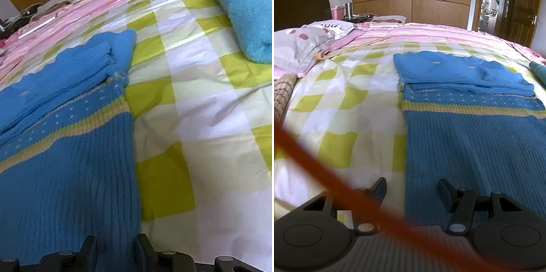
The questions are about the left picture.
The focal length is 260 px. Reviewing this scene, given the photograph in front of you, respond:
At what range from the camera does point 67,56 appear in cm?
44.3

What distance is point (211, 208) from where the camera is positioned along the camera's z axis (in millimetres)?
152

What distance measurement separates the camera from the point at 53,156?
0.833ft

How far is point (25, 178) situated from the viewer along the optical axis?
253 millimetres

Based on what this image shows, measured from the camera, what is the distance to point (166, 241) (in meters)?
0.151

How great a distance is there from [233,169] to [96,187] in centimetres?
10.3

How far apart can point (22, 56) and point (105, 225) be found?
2.813ft

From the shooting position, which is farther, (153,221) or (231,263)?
(153,221)

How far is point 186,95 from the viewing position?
0.239 meters

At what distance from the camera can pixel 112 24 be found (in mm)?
486

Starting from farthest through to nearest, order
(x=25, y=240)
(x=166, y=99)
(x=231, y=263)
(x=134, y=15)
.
(x=134, y=15), (x=166, y=99), (x=25, y=240), (x=231, y=263)

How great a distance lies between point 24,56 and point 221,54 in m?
0.752

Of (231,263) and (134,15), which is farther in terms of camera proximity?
(134,15)

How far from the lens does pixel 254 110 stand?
0.635ft

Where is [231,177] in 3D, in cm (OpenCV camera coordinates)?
(6.3, 2.6, 16.2)

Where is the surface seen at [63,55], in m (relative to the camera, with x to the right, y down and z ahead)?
(-0.128, -0.150, 0.452)

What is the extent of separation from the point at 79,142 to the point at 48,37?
68.0 centimetres

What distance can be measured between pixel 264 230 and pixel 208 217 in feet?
0.120

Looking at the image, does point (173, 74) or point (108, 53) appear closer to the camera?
point (173, 74)

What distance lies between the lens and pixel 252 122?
18.7cm

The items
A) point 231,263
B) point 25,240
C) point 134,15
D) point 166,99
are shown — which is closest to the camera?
point 231,263

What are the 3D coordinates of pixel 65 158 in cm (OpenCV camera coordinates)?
(-6.7, 2.1, 24.3)

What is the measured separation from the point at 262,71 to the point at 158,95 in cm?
10.5
